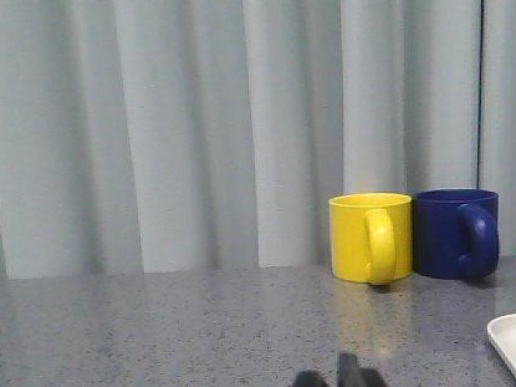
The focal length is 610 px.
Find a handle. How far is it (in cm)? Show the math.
Location: (381, 268)
Edges: (379, 209), (381, 284)
Span in pixels = √((381 - 379)² + (284 - 209)²) = 75 px
Physical span ≈ 7.4 cm
Distance = focal length · physical span / span in pixels = 610 · 7.4 / 75 = 60.2 cm
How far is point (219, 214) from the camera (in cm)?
73.5
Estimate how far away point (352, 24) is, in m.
0.65
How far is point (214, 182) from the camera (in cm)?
72.5
